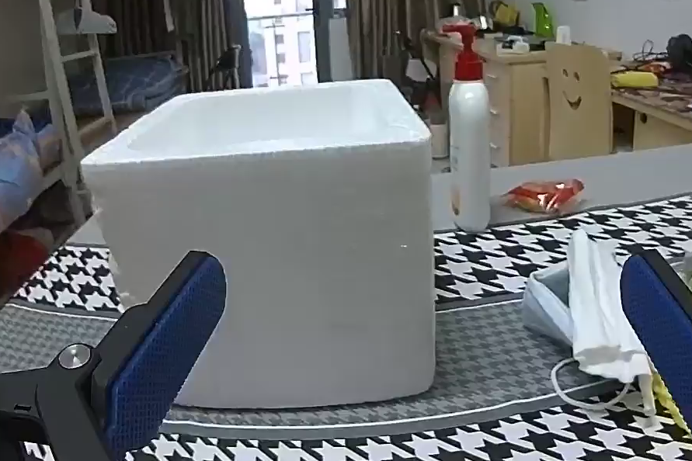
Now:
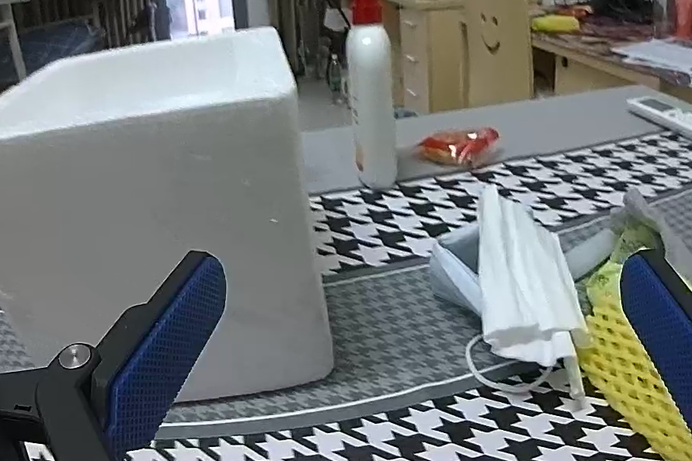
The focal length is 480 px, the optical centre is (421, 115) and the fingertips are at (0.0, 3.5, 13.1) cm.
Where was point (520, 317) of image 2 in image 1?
[605, 339]
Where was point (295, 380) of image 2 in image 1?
[396, 393]
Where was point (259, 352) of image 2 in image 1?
[362, 367]
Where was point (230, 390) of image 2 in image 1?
[333, 400]
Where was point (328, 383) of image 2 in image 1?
[426, 397]
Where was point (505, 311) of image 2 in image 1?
[593, 334]
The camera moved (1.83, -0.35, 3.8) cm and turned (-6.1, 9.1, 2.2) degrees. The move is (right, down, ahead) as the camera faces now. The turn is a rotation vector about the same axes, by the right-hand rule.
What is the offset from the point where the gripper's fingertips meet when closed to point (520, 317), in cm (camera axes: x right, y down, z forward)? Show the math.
In image 1: (605, 339)
Lens distortion: too large to triangulate
Depth ≈ 20.7 cm
Right of the camera ≈ 4.6 cm
Down from the camera ≈ 9.5 cm
Offset = (right, down, depth) - fingertips = (4.6, 9.5, 20.7) - (0.0, 3.5, 13.1) = (4.6, 6.0, 7.6) cm
If I closed now, would that point be between the fingertips? no
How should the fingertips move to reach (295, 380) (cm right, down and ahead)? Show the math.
In image 1: (396, 393)
Lens distortion: significant, but it mostly cancels in the depth
With the camera's turn undone = (396, 393) rotated by (6.1, -9.1, -2.2) degrees = (331, 335)
Parallax in y = 335 - 380 = -45 px
Pixels from centre = 335 - 115 = 220 px
Depth = (focal length · move down - pixels from centre · move ahead) / parallax = (480 · (-0.35) - 220 · 3.8) / (-45) = (-168 - 836) / (-45) = -1004 / (-45) = 22.3 cm
Right of the camera ≈ -6.7 cm
Down from the camera ≈ 14.3 cm
Offset = (right, down, depth) - fingertips = (-6.7, 14.3, 22.3) - (0.0, 3.5, 13.1) = (-6.7, 10.8, 9.2) cm
If I closed now, would that point be between the fingertips? no
